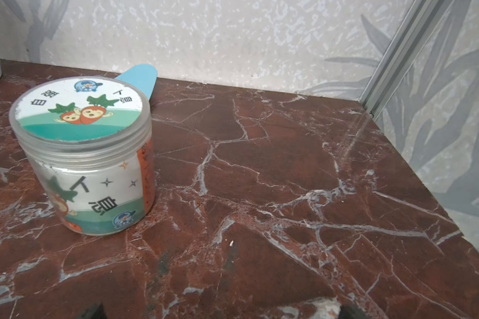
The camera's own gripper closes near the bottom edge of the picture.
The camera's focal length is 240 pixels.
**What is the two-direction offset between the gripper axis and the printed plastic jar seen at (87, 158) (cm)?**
left by 8 centimetres, up by 4 centimetres

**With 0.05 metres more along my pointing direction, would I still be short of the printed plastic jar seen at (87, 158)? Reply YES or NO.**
YES

